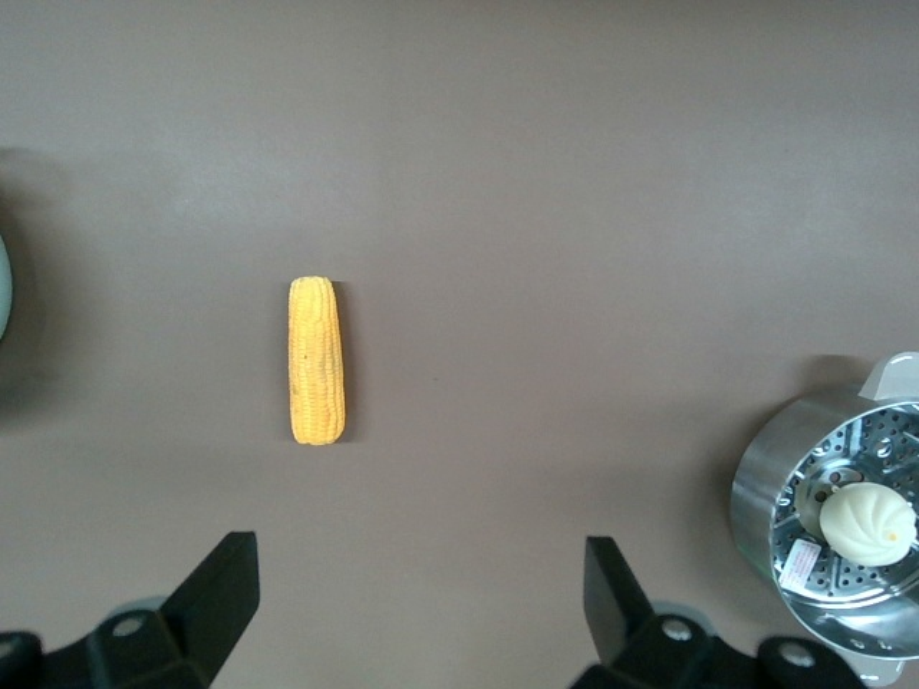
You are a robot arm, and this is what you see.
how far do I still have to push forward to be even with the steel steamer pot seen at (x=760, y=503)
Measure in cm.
32.1
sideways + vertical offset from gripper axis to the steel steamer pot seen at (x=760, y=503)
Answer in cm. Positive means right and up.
[+28.3, -12.0]
